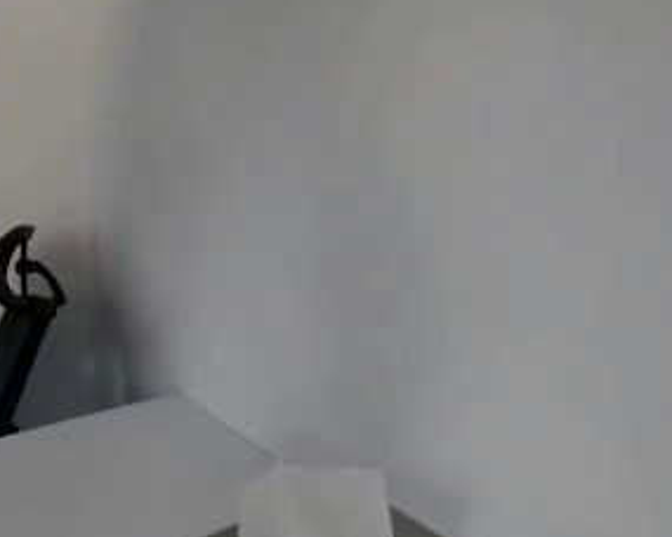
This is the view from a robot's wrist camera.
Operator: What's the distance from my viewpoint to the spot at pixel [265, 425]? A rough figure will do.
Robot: 15 in
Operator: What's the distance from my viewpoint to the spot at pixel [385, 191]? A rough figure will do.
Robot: 11 in
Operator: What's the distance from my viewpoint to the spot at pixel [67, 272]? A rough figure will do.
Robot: 37 in
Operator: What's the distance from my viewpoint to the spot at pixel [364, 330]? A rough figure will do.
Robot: 12 in
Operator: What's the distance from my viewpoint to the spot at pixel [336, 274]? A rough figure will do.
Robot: 12 in
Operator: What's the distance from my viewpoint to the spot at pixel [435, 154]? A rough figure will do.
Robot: 10 in
